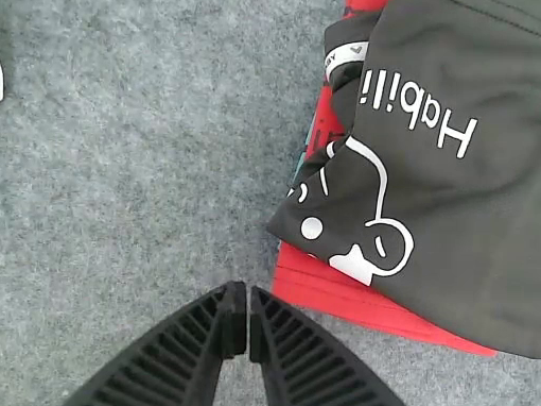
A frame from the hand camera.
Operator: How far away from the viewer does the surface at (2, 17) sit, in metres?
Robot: 0.242 m
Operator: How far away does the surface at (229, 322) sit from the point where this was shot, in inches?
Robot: 4.9 in
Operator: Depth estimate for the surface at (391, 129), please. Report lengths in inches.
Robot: 8.2 in
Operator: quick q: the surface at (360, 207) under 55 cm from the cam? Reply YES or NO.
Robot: YES
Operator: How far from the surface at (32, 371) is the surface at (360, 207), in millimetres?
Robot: 182 mm
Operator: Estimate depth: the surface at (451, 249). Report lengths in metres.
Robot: 0.223 m
